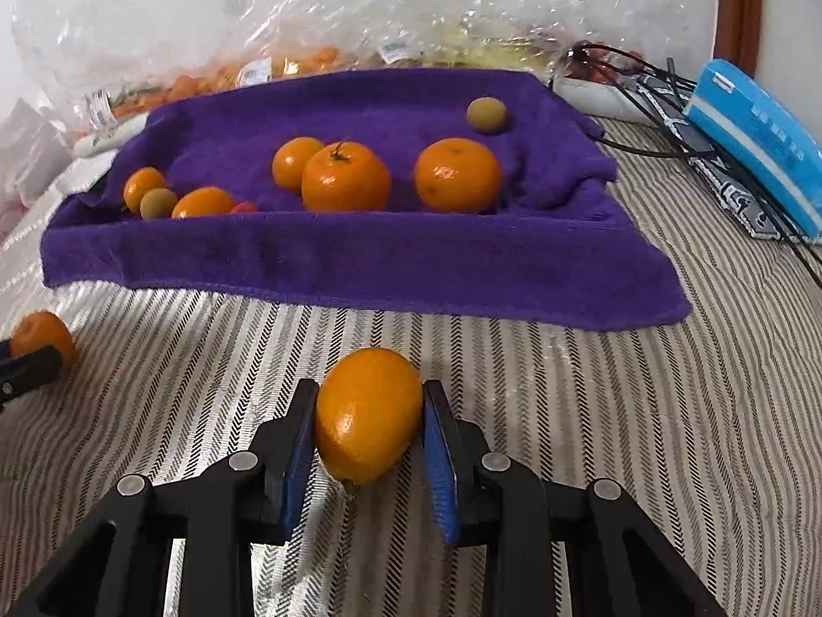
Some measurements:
**Determine the physical width of the oval orange fruit. I need it in mm. Format: JSON**
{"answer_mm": 30}

**Tell me the distance from the camera to the oval orange fruit. I need it in mm. Format: JSON**
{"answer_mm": 96}

